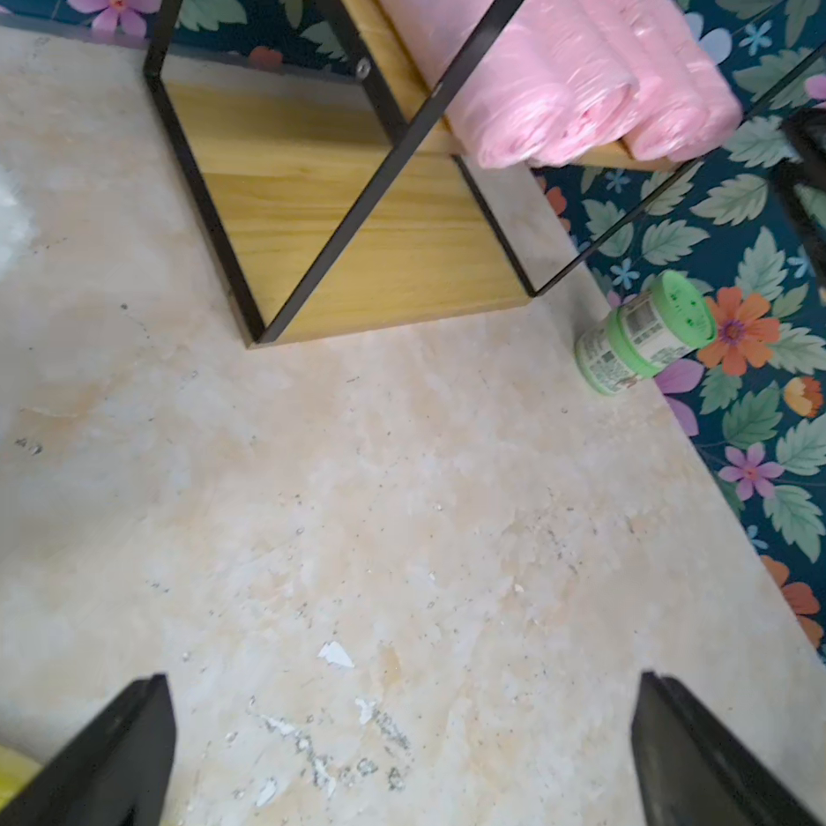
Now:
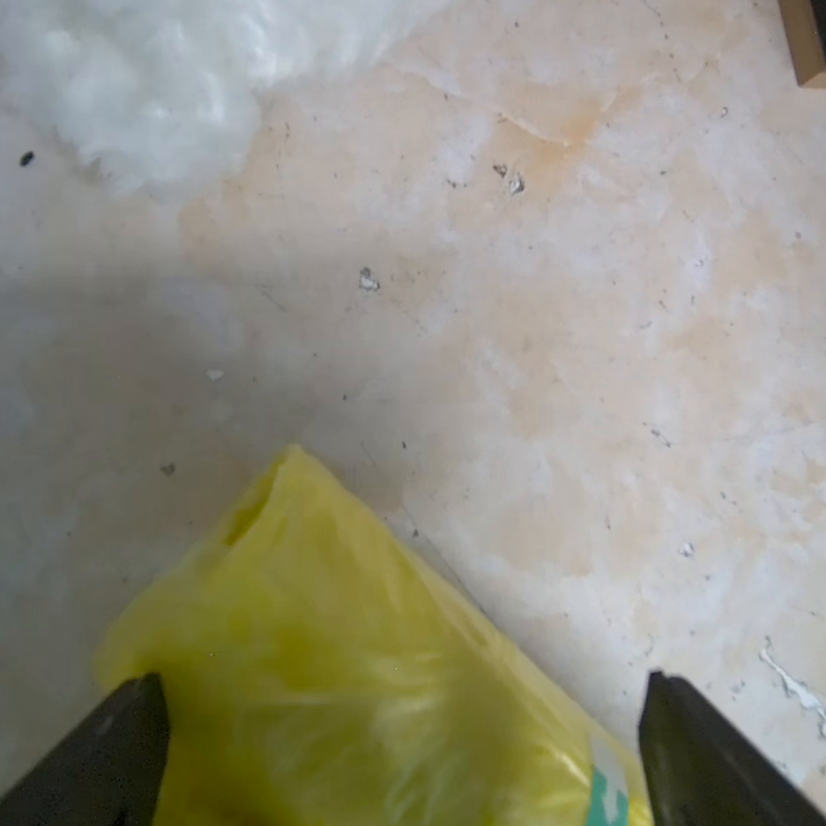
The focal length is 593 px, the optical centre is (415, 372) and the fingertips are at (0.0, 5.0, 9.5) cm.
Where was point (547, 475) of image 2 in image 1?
[68, 636]
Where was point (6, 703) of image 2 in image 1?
out of view
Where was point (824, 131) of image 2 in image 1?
[267, 372]
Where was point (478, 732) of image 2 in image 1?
out of view
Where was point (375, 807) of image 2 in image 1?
out of view
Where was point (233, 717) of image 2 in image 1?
out of view
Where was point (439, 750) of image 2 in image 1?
out of view
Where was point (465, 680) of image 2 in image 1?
out of view
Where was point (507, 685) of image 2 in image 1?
out of view
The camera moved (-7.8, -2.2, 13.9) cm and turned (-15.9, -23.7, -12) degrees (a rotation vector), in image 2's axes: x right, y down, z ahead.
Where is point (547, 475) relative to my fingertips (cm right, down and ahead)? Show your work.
Match in image 1: (68, 636)
Lens distortion: small
Without the rotation = (68, 636) rotated by (15.9, 23.7, 12) degrees = (335, 395)
Parallax in x = 335 - 547 = -212 px
Pixels from centre = 335 - 415 = -80 px
Depth = (focal length · move right - pixels from centre · move ahead) / parallax = (593 · (-7.8) - (-80) · 13.9) / (-212) = (-4625.4 - (-1112)) / (-212) = -3513.4 / (-212) = 16.6 cm
Right of the camera ≈ 3.7 cm
Down from the camera ≈ 2.7 cm
From the fingertips = (right, down, depth) - fingertips = (3.7, 2.7, 16.6) - (0.0, 5.0, 9.5) = (3.7, -2.3, 7.1) cm
Between the fingers? no
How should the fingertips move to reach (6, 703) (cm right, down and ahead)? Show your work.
Match in image 1: out of view, so can't triangulate
Depth ≈ 12.6 cm
Right of the camera ≈ -8.7 cm
Down from the camera ≈ 6.6 cm
From the fingertips = (right, down, depth) - fingertips = (-8.7, 6.6, 12.6) - (0.0, 5.0, 9.5) = (-8.7, 1.6, 3.1) cm
Between the fingers? no
